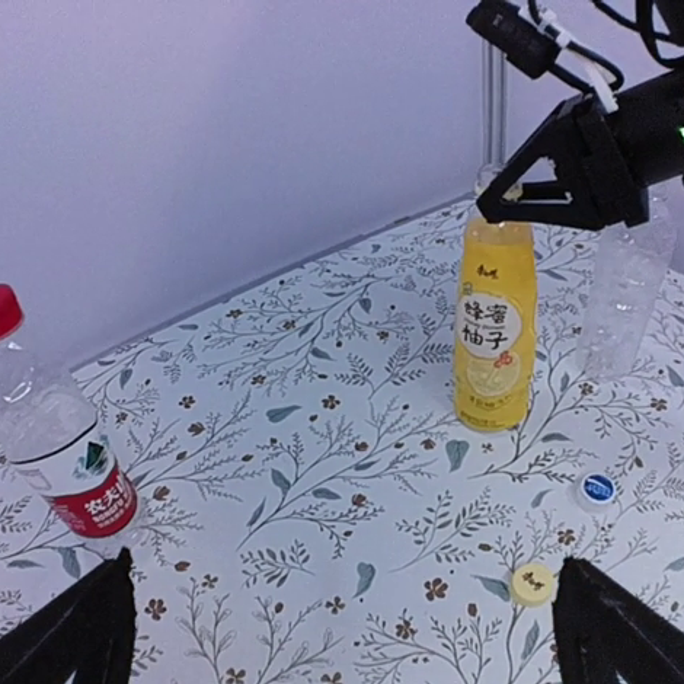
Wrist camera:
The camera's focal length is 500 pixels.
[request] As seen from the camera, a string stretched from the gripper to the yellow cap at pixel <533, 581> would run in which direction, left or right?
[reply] right
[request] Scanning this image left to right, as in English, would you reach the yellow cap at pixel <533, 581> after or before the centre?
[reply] after
